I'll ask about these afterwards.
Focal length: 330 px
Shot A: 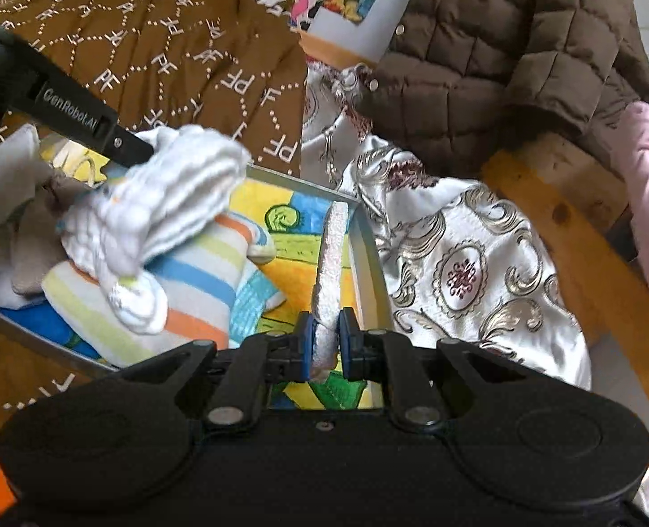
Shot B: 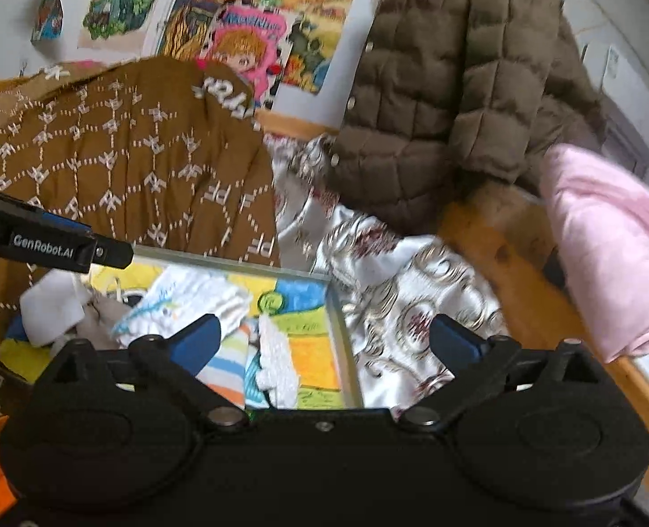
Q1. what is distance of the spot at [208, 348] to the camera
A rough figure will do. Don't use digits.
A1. one hundred sixteen millimetres

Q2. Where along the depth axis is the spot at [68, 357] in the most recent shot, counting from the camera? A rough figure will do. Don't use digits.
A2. seventy-two millimetres

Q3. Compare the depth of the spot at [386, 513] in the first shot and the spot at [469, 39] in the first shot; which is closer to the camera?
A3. the spot at [386, 513] in the first shot

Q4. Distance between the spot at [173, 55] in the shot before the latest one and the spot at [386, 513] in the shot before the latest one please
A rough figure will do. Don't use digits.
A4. three hundred seventy-nine millimetres

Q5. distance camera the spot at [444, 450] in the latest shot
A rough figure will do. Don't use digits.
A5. forty-nine millimetres

